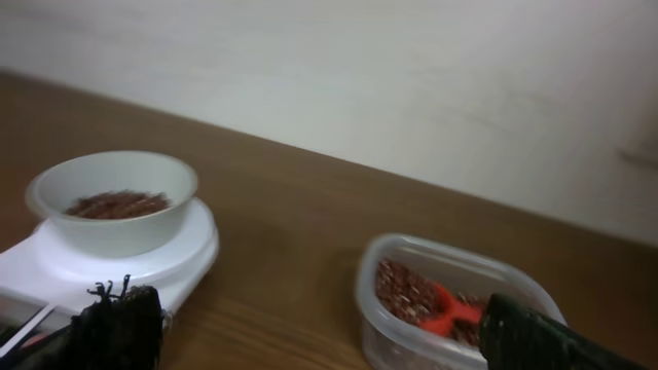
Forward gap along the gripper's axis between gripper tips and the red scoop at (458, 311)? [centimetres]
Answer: 13.1 cm
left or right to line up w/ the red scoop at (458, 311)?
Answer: right
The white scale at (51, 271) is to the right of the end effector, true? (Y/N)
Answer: N
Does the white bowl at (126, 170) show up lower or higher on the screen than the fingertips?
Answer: higher
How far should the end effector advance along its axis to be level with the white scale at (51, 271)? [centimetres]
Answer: 13.6 cm
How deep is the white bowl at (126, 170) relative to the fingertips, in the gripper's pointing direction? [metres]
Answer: 0.237 m
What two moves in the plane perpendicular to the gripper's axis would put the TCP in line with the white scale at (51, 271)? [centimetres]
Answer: 21.8 cm left and 10.1 cm down
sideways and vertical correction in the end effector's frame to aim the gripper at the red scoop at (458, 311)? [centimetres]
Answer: 10.6 cm right and 13.4 cm down
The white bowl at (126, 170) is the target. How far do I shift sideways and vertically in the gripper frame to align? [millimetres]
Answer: 203 mm left and 55 mm down
